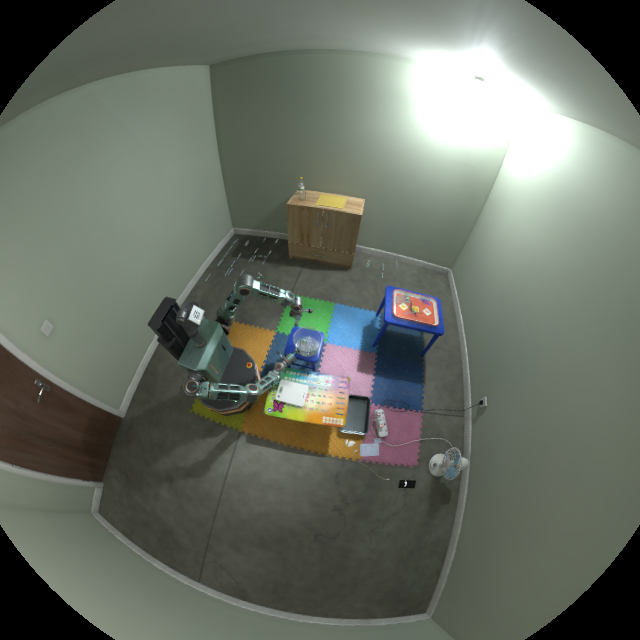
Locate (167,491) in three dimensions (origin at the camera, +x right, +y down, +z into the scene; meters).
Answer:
(-1.291, 1.452, 1.242)

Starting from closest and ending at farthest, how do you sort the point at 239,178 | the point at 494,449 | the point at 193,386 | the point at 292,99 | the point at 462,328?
the point at 193,386 → the point at 494,449 → the point at 292,99 → the point at 462,328 → the point at 239,178

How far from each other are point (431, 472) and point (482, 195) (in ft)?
9.377

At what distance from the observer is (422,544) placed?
1.093m

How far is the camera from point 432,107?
130.3 centimetres

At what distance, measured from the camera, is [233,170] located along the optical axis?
91.16 inches

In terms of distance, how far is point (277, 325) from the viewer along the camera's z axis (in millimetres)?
2264

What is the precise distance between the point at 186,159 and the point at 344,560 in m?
3.900

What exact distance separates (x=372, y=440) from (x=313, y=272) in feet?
6.400

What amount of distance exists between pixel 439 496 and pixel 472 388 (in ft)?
3.457

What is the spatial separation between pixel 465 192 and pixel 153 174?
10.362 ft

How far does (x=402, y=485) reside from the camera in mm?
1428

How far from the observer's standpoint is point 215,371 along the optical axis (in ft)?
4.115

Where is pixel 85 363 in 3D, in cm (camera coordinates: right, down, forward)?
(-186.4, 34.6, 110.9)

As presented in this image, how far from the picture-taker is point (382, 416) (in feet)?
5.734

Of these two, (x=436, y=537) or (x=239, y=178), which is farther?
(x=239, y=178)

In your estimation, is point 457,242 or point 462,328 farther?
point 457,242

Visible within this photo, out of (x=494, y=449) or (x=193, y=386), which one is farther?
(x=494, y=449)

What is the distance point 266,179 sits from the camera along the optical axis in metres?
2.382

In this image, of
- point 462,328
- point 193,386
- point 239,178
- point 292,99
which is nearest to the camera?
point 193,386

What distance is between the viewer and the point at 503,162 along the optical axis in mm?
1438

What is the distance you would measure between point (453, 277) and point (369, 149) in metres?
1.948

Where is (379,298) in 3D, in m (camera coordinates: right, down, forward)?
(0.677, -0.245, 2.538)
